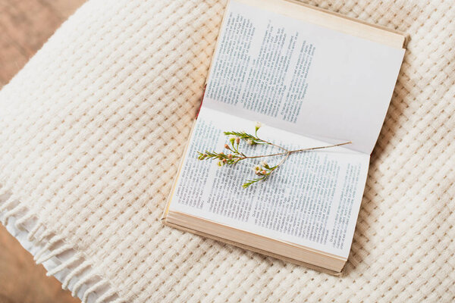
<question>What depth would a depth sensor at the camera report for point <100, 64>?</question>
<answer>23.0 inches</answer>
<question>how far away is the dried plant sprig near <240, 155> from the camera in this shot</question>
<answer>23.1 inches</answer>
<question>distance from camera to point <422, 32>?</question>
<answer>23.5 inches</answer>
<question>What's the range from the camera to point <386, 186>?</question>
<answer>23.4 inches</answer>
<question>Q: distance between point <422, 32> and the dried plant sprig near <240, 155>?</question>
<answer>9.0 inches</answer>
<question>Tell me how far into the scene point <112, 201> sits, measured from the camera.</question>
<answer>22.8 inches</answer>
